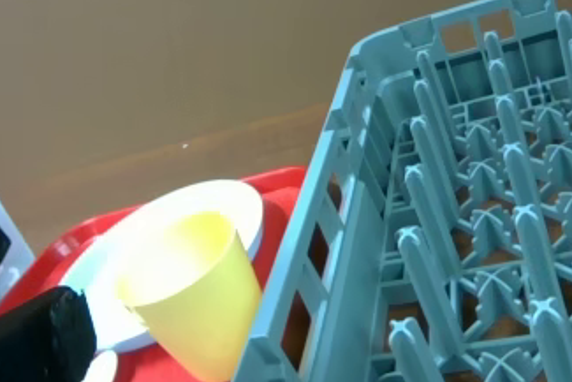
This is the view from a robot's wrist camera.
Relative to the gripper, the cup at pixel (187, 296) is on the left.
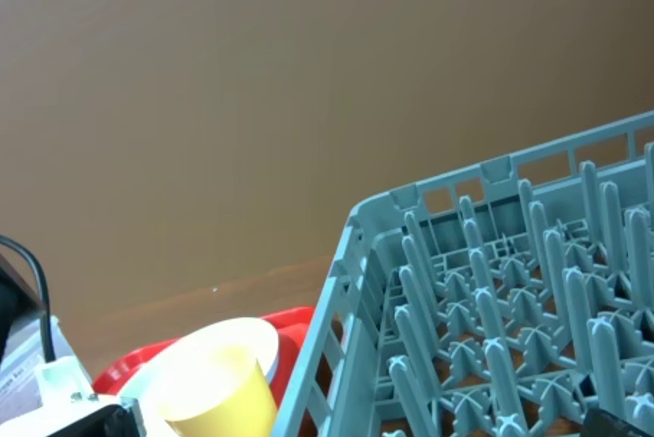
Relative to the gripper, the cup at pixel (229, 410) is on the left.
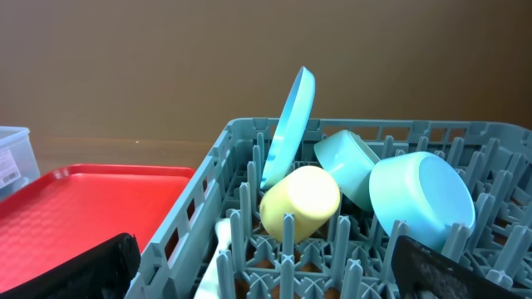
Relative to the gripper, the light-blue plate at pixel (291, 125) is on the right.
